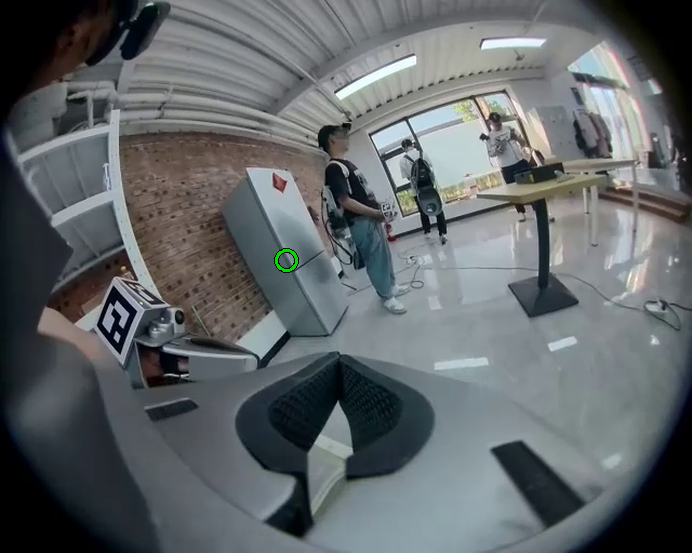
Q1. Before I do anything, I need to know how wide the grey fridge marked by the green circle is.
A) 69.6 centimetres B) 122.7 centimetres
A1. A

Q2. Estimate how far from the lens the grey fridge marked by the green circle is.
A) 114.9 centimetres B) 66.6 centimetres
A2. A

